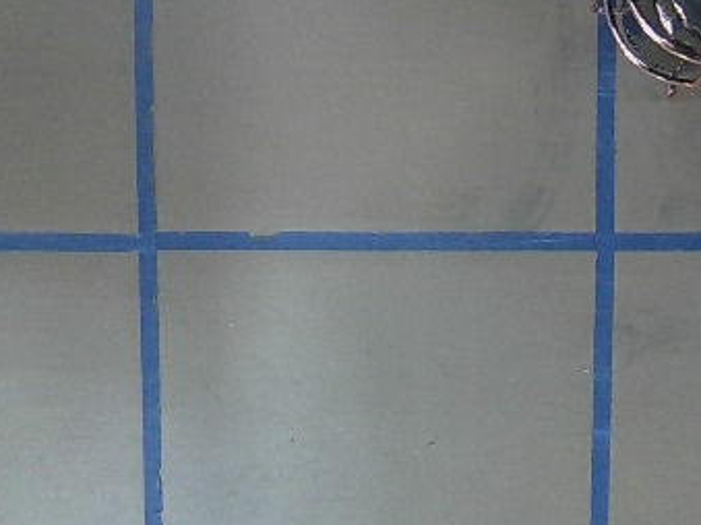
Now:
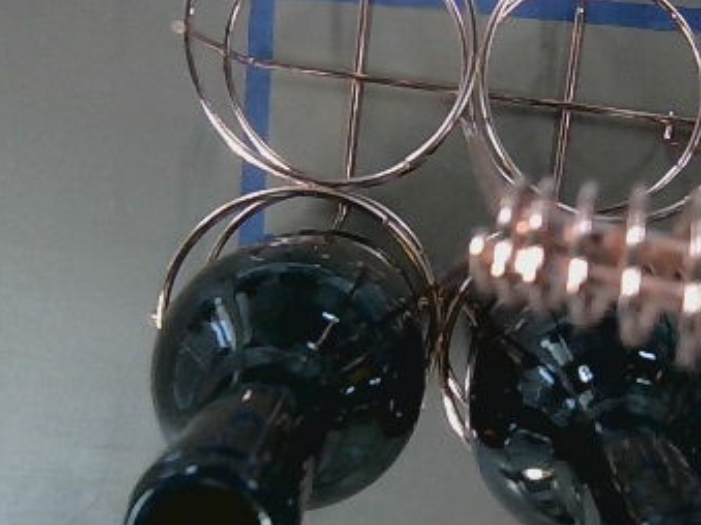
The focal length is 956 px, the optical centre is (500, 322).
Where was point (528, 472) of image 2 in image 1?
out of view
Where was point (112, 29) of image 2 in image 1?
out of view
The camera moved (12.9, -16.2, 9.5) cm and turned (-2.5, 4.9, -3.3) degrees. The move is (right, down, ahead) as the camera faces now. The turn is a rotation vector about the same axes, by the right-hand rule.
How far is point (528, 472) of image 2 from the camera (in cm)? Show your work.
In image 1: out of view, so can't triangulate
Depth ≈ 25.0 cm
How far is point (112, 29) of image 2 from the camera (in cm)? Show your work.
In image 1: out of view, so can't triangulate
Depth ≈ 38.2 cm
